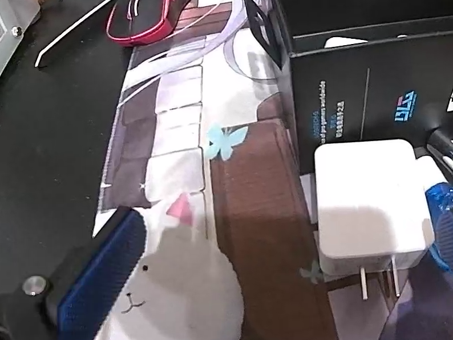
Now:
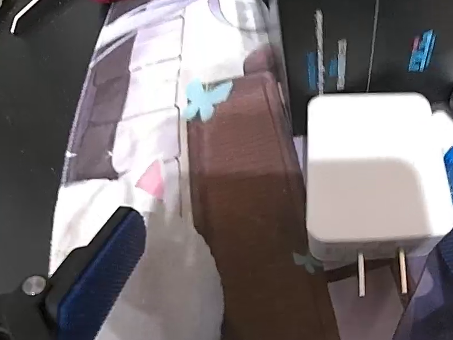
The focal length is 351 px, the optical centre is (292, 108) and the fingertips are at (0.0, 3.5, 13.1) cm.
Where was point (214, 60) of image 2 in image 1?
[231, 107]
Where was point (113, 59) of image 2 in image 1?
[139, 101]
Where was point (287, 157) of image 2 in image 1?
[295, 191]
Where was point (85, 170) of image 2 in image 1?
[119, 199]
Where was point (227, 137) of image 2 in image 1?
[244, 174]
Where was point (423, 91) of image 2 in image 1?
[407, 137]
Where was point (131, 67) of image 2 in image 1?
[157, 110]
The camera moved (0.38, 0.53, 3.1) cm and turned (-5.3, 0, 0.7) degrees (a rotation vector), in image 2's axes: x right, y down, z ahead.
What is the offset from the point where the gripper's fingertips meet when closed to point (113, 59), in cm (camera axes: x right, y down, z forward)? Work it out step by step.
In image 1: (139, 101)
Lens distortion: too large to triangulate
Depth ≈ 18.9 cm
Right of the camera ≈ -10.7 cm
Down from the camera ≈ -2.9 cm
From the fingertips = (right, down, depth) - fingertips = (-10.7, -2.9, 18.9) - (0.0, 3.5, 13.1) = (-10.7, -6.4, 5.8) cm
Between the fingers? no
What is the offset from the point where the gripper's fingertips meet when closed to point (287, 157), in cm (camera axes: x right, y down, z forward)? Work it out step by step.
In image 1: (295, 191)
Lens distortion: small
With the camera's turn undone = (295, 191) rotated by (5.3, 0, -0.7) degrees = (296, 157)
Disparity in x = 296 - 287 = 9 px, too small to triangulate
Depth ≈ 13.9 cm
Right of the camera = (x - centre x) × depth / focal length = (287 - 292) × 13.9 / 351 = -0.2 cm
Down from the camera = (y - centre y) × depth / focal length = (157 - 108) × 13.9 / 351 = 1.9 cm
From the fingertips = (right, down, depth) - fingertips = (-0.2, 1.9, 13.9) - (0.0, 3.5, 13.1) = (-0.2, -1.6, 0.8) cm
Between the fingers? maybe
